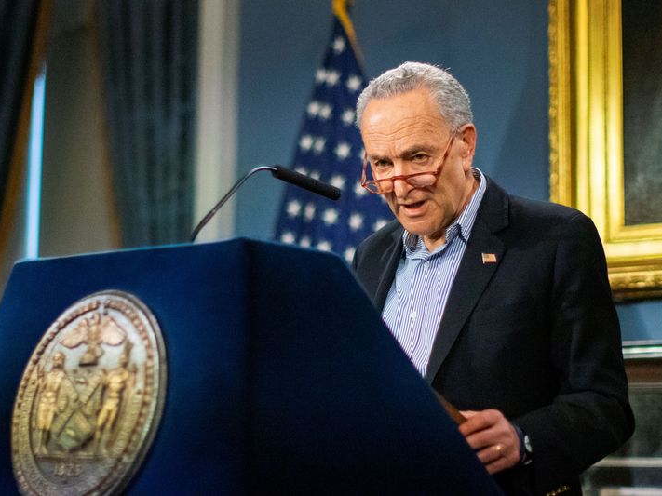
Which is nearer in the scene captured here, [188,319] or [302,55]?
[188,319]

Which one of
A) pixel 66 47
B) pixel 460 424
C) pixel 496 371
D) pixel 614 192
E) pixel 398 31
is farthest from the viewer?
pixel 66 47

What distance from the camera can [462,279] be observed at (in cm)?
216

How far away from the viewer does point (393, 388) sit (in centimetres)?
127

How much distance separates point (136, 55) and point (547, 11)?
7.94 ft

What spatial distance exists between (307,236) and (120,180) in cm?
133

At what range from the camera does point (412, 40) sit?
515cm

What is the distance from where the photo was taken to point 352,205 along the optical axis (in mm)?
5020

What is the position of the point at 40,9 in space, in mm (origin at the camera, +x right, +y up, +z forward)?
(-1789, 1468, 6116)

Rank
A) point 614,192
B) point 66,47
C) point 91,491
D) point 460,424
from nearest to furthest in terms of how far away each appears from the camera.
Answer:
point 91,491 < point 460,424 < point 614,192 < point 66,47

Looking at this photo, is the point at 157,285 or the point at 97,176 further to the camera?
the point at 97,176

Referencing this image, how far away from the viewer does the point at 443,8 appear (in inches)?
200

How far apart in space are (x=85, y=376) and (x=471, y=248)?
1.22 metres

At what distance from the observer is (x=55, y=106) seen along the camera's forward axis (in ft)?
20.5

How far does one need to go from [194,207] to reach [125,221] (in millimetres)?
450

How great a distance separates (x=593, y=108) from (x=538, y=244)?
7.89 feet

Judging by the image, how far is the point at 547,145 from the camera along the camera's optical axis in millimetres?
4607

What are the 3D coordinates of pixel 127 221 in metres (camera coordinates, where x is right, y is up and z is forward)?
(-1.17, 0.15, 5.70)

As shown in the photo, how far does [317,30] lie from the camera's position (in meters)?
5.55

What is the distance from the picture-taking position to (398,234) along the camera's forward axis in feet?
8.46

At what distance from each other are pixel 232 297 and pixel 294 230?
3.98 m

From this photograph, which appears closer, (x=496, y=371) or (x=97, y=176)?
(x=496, y=371)

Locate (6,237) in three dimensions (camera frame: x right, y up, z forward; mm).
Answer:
(-2002, 63, 6134)
